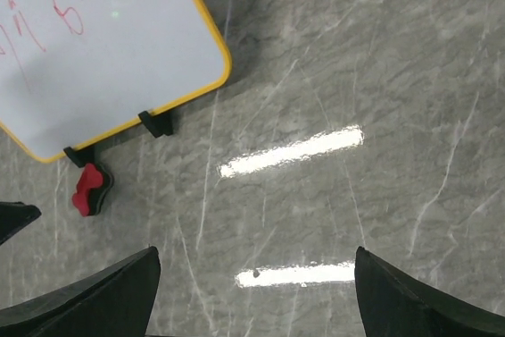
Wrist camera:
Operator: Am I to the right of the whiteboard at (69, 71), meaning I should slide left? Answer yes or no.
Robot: Yes
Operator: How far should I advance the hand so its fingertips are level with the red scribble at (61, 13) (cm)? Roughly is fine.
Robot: 27 centimeters
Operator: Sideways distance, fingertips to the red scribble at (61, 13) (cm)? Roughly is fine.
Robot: Left: 19 centimeters
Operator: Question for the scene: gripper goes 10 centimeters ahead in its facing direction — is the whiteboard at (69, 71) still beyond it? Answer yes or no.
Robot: Yes
